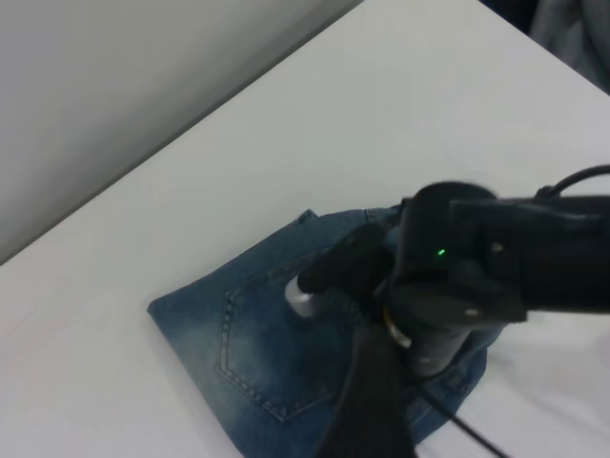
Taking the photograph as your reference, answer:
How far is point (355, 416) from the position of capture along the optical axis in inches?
3.60

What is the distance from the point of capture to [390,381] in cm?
10.1

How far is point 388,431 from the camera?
8.7cm

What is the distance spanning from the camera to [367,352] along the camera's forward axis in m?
0.111

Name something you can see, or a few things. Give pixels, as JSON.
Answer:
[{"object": "grey wall", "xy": [114, 86]}, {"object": "pants", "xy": [237, 343]}]

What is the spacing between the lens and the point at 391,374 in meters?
0.103
